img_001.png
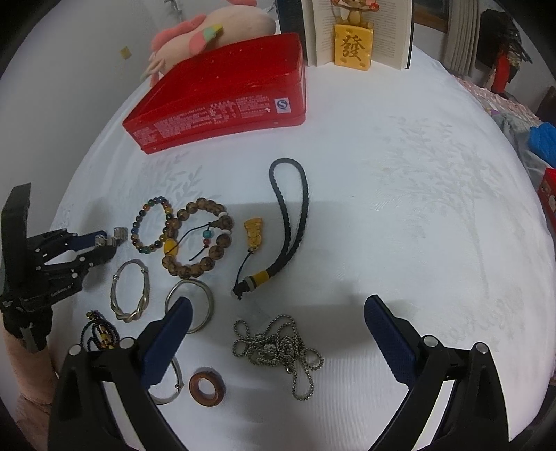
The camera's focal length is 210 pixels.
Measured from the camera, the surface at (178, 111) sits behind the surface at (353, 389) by 89 mm.
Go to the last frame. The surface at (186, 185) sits 215 mm from the camera.
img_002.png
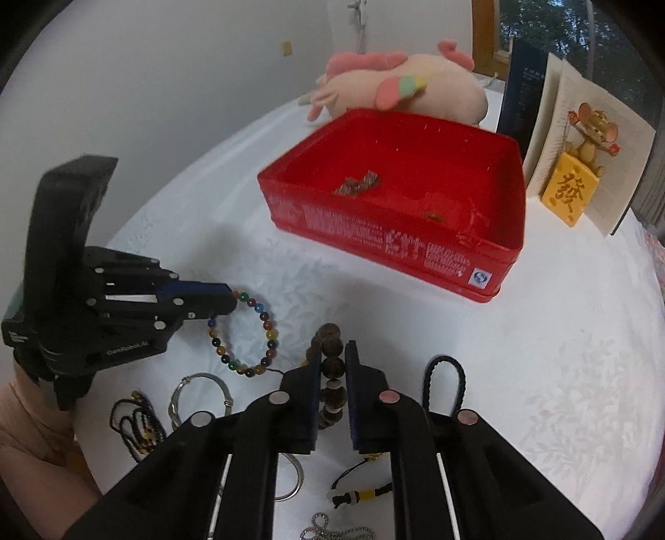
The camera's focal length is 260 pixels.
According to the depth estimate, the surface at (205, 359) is 202 mm from the camera.
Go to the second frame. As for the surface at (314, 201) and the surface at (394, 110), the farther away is the surface at (394, 110).
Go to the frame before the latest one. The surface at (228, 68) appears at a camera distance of 322 mm.
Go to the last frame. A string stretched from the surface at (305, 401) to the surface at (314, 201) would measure 173 mm.
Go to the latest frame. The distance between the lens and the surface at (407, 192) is 290 mm.
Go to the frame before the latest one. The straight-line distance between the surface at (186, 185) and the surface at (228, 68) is 302 mm.
